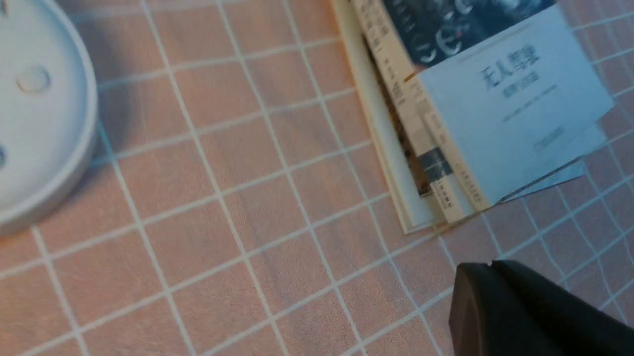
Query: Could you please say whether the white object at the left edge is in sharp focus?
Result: No, it's rather blurry.
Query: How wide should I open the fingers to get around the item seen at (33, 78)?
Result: 1.4 centimetres
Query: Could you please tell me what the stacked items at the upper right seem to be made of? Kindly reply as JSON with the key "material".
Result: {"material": "paper or cardboard"}
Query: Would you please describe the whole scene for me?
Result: The view looks down on a brownish-pink surface marked with a grid of pale lines. A small stack of what look like books sits at the upper right, and part of a rounded white object shows at the left edge. A dark shape, probably part of the gripper, reaches in at the lower right.
